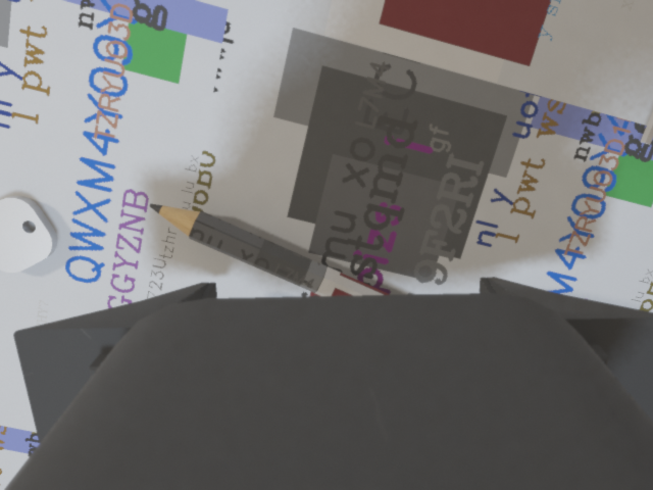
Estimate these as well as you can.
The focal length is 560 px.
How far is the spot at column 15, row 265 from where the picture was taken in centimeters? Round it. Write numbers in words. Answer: eighteen centimetres
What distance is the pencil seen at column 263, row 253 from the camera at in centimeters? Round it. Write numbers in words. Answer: seventeen centimetres
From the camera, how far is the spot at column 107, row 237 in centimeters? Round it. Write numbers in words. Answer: eighteen centimetres
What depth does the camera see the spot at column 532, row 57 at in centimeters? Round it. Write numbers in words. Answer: sixteen centimetres
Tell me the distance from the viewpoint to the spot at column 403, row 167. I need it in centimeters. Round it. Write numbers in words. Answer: seventeen centimetres
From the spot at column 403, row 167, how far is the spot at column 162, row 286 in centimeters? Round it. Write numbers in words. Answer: nine centimetres
